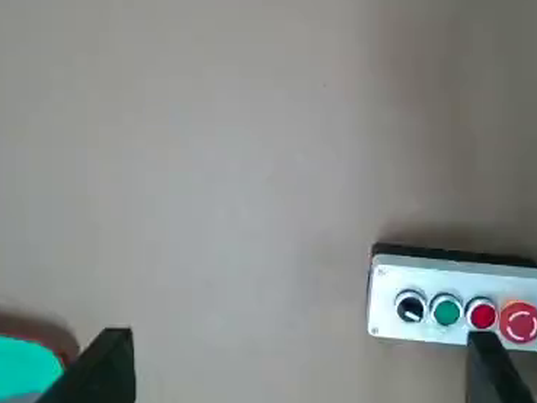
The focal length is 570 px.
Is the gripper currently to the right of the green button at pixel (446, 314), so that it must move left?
No
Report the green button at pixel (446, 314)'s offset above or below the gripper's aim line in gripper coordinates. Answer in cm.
13.9 centimeters down
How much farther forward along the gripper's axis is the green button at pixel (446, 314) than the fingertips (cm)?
34.6 centimeters
